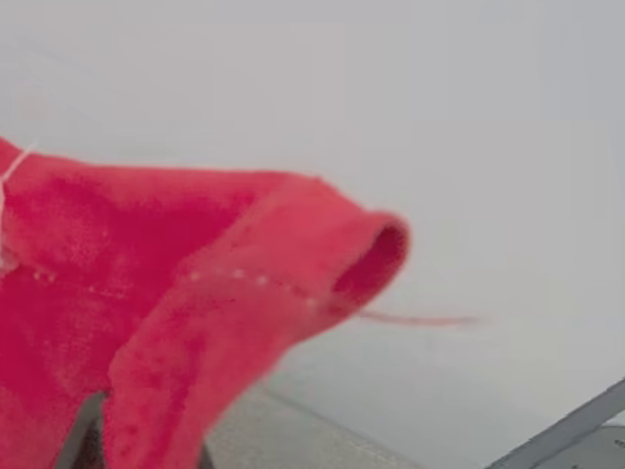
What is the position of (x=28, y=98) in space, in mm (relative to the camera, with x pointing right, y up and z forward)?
(-171, 84, 443)

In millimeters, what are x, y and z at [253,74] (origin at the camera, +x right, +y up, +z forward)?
(-32, 85, 417)

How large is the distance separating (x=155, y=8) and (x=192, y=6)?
2.0 cm

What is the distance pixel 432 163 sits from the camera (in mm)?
442

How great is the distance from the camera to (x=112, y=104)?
441 mm

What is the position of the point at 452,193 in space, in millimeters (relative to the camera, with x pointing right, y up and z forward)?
(74, 21, 456)

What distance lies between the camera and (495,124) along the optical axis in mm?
421

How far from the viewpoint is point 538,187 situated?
44.6cm

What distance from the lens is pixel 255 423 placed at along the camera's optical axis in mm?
399

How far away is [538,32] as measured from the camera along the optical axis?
1.254 feet

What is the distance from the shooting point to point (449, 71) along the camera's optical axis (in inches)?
15.91

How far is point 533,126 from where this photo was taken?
42.0 centimetres

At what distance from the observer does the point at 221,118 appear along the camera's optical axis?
43.7cm
